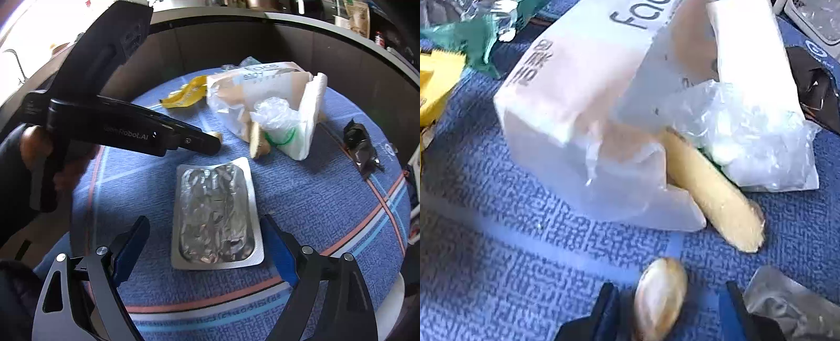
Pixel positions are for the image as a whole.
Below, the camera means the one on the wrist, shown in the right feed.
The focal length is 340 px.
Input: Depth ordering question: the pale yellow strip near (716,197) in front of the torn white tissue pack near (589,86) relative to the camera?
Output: Nope
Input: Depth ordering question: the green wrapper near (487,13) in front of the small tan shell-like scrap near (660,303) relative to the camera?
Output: Nope
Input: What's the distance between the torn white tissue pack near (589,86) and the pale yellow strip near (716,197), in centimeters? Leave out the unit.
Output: 7.2
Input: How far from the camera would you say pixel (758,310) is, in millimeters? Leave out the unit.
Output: 128
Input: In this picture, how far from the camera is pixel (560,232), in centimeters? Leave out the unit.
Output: 13.8
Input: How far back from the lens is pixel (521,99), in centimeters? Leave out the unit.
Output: 9.9
